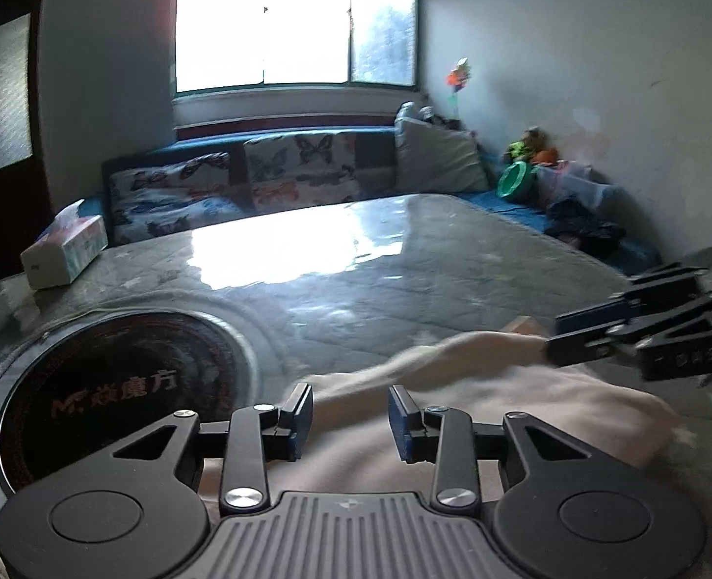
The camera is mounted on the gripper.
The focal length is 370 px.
<question>What is the depth value of pixel column 628, row 158? In m, please.</question>
<answer>1.45 m</answer>
<question>Pixel column 436, row 165 — depth? In m, please.</question>
<answer>2.09 m</answer>
<question>Give me the range from the camera to pixel column 261, row 127. In m, please.</question>
<answer>2.09 m</answer>
<question>Compare pixel column 191, row 463 with pixel column 522, row 156: which one is closer to the camera?</question>
<answer>pixel column 191, row 463</answer>
<question>What distance is pixel column 187, row 97 from the camera at? In m, please.</question>
<answer>2.07 m</answer>
<question>Give me the depth of pixel column 87, row 390. In m, please.</question>
<answer>0.22 m</answer>
